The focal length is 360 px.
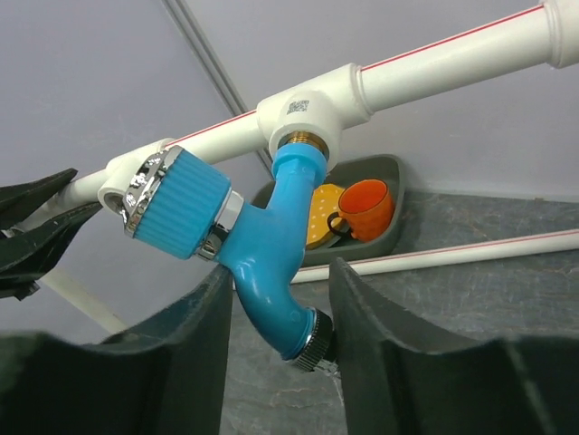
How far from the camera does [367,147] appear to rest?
0.72 m

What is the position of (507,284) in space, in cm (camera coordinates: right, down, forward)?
(29.8, 8.9, 47.4)

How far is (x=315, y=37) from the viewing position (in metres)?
0.60

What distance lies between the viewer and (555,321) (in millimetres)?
416

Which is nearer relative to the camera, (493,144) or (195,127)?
(493,144)

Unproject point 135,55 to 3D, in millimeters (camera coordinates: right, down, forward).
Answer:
(-296, -315, 679)

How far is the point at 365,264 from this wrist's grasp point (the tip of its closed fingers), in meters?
0.46

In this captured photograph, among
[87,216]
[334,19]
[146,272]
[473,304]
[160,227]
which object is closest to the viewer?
[160,227]

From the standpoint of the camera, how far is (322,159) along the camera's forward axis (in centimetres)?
17.1

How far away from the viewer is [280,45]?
2.153 feet

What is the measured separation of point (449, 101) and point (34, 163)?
27.02 inches

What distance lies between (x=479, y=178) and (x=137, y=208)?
0.63 meters

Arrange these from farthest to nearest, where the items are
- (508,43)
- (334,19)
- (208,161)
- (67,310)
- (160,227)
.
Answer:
(67,310)
(334,19)
(208,161)
(508,43)
(160,227)

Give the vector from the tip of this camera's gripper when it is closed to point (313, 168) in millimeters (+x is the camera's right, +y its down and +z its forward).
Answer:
(14, -44, 19)

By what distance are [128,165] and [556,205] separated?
58.7 centimetres

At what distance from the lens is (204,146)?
0.788 feet

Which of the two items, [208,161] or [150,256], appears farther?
[150,256]

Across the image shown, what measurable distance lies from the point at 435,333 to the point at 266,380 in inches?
20.34

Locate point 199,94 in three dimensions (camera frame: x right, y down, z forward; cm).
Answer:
(-19.6, -27.4, 78.1)

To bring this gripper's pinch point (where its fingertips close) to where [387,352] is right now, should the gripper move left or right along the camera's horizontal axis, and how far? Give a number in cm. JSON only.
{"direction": "right", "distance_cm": 2.1}

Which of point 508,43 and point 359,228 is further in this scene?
point 359,228

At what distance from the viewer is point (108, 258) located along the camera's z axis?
68.4 cm

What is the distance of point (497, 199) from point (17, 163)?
0.79 m

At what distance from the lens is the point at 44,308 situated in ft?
2.03

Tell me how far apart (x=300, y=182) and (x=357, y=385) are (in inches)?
3.48

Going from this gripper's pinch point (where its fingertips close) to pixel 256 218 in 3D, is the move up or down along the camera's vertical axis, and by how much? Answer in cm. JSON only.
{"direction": "up", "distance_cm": 2.0}

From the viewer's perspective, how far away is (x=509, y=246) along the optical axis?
0.49 metres
